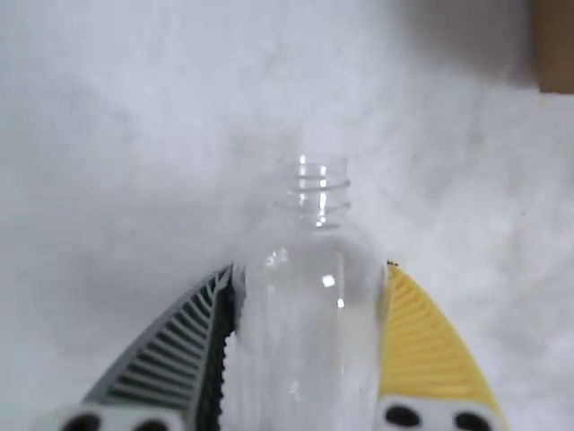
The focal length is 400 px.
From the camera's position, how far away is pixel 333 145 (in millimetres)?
125

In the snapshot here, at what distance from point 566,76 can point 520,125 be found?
0.70 inches

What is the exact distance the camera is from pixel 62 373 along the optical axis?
151 millimetres

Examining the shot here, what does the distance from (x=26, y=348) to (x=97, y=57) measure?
0.108 metres

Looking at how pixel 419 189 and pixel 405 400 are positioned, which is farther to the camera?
pixel 419 189

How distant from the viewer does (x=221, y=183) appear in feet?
0.421

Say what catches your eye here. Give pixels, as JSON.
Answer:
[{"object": "clear plastic bottle", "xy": [314, 306]}]

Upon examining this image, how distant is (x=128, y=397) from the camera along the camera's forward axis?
89 millimetres

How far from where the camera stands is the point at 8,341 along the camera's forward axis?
0.148m

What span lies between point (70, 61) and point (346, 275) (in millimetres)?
107

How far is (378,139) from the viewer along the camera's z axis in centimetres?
12.4

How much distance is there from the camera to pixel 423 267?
0.132m

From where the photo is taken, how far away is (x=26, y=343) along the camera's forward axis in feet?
0.486

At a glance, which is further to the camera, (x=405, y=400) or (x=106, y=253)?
(x=106, y=253)

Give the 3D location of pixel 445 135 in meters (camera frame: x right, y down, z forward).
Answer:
(0.047, -0.025, 0.122)

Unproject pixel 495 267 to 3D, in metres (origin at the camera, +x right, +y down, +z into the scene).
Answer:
(0.068, 0.017, 0.134)

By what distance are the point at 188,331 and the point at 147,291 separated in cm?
3.6
